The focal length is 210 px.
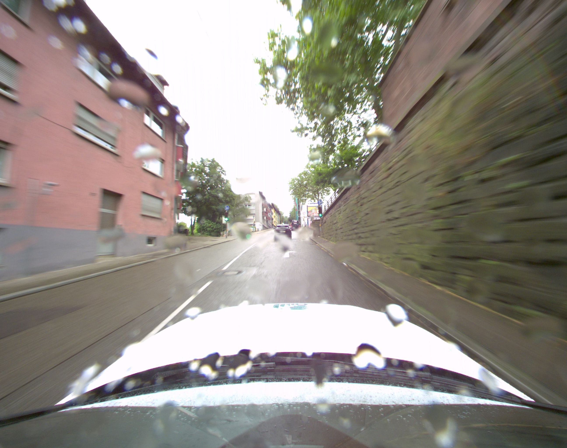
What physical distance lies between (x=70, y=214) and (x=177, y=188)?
780 centimetres

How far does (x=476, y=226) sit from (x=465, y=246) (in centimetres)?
42

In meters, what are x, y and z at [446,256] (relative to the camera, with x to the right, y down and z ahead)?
(3.38, 0.70, 4.50)

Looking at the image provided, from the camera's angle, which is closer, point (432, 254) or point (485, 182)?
point (485, 182)

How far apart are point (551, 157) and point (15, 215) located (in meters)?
12.8

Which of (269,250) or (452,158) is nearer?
(452,158)

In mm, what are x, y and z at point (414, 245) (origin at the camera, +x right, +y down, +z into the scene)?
(3419, 594, 5718)

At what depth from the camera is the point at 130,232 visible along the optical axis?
38.0 feet

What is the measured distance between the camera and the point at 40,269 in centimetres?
733

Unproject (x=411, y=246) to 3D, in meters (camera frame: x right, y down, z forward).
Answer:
(3.42, 0.65, 5.84)

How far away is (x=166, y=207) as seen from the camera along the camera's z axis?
588 inches

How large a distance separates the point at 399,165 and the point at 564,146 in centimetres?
451

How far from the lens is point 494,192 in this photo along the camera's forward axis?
11.8 feet

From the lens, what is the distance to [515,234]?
3.19 metres

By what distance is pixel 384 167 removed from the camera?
26.7 ft

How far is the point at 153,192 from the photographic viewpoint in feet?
44.9

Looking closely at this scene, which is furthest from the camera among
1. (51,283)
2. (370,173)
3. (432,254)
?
(370,173)

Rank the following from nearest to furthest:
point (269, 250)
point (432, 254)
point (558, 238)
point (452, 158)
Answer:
point (558, 238) < point (452, 158) < point (432, 254) < point (269, 250)

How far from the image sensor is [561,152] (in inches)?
109

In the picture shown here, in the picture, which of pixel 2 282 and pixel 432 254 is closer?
pixel 432 254

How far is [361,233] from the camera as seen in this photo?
33.1ft

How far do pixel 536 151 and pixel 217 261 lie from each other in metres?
9.27

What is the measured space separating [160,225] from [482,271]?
1587 centimetres
